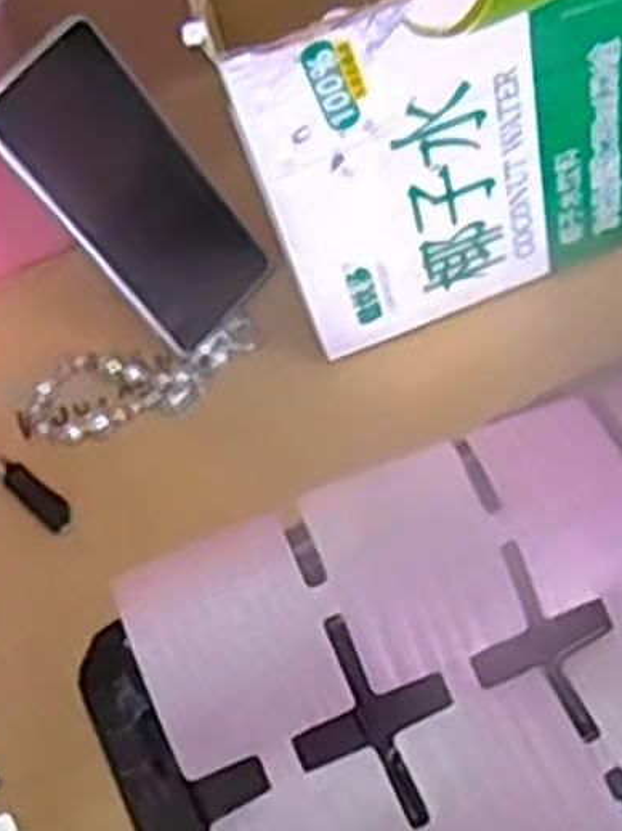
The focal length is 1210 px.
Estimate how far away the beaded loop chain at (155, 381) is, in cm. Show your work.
Opposite edges: (16, 416), (256, 348)
Physical size ≈ 13.0 cm
Apparent size = √((256 - 16)² + (416 - 348)²) = 249 px
Distance = focal length · physical size / apparent size = 1210 · 13.0 / 249 = 63.2 cm
